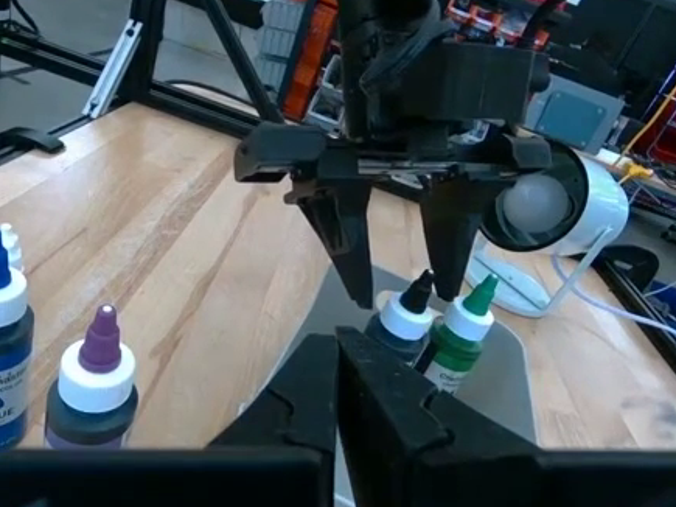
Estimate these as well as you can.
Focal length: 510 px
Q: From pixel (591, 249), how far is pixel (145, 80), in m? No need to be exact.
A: 0.60
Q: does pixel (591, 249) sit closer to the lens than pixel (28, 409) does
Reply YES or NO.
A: NO.
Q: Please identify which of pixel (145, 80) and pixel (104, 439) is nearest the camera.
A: pixel (104, 439)
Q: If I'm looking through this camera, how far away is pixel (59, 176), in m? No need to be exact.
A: 0.46
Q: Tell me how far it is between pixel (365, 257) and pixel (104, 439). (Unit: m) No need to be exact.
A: 0.15
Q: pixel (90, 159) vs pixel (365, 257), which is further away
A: pixel (90, 159)
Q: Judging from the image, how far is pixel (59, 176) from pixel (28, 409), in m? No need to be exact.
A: 0.28
